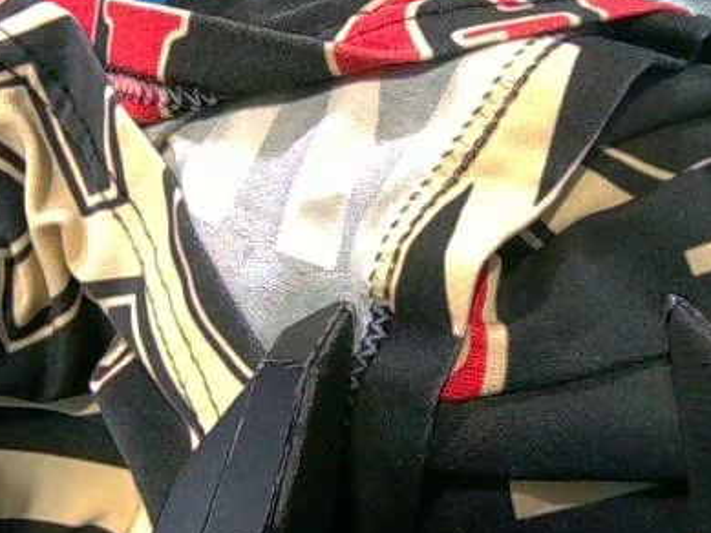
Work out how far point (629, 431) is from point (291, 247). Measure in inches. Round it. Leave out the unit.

2

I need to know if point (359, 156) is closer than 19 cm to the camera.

yes

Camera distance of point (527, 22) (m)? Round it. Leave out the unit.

0.12

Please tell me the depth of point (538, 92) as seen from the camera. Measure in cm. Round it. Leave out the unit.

12

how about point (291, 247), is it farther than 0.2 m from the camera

no

